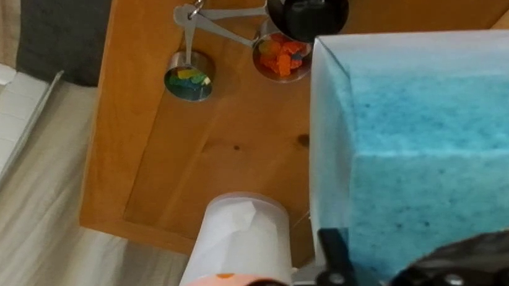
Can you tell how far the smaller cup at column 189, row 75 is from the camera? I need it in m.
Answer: 0.570 m
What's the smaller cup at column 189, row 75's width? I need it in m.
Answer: 0.058 m
